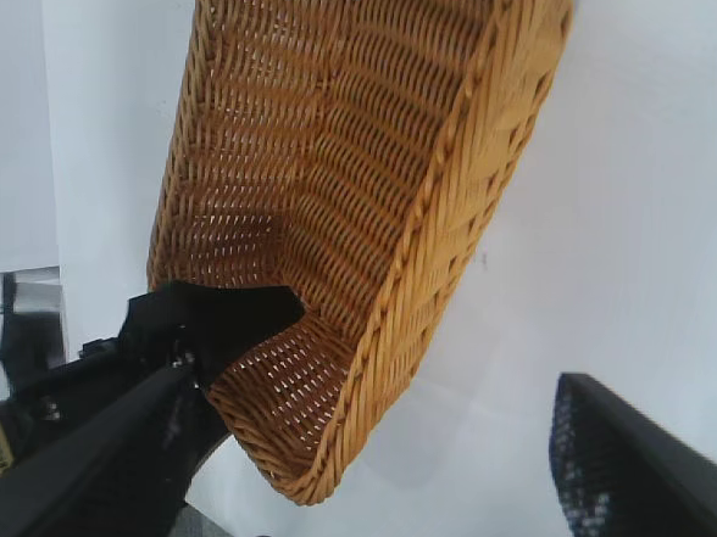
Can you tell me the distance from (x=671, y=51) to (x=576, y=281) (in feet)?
0.328

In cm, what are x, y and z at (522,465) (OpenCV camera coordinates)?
(7.8, 9.4, 30.0)

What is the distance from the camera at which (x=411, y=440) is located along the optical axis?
0.346 m

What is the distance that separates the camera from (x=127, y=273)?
550 mm

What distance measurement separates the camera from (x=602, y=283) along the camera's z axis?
10.44 inches

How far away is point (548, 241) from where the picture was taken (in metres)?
0.280

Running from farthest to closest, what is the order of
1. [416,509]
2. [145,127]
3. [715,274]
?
[145,127]
[416,509]
[715,274]

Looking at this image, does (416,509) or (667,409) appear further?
(416,509)

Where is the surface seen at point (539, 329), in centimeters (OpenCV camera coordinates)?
(8.3, 2.8, 28.8)

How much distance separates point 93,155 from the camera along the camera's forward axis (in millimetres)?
581

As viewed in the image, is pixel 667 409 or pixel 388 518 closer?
pixel 667 409

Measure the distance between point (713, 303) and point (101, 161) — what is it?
506 mm

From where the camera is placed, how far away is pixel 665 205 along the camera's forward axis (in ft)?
0.806

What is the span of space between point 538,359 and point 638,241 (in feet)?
0.234

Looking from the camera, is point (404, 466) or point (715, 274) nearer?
point (715, 274)

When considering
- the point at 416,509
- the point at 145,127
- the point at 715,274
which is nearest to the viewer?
the point at 715,274

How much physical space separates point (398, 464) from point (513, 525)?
0.073 metres

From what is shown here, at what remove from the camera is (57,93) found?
2.051ft

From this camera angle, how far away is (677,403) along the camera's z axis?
250 millimetres

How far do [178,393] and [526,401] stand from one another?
22.0 centimetres

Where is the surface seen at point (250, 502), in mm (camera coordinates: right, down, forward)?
(-76, 165, 450)

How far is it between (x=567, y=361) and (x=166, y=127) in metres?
0.358

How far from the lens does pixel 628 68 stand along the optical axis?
0.252 m
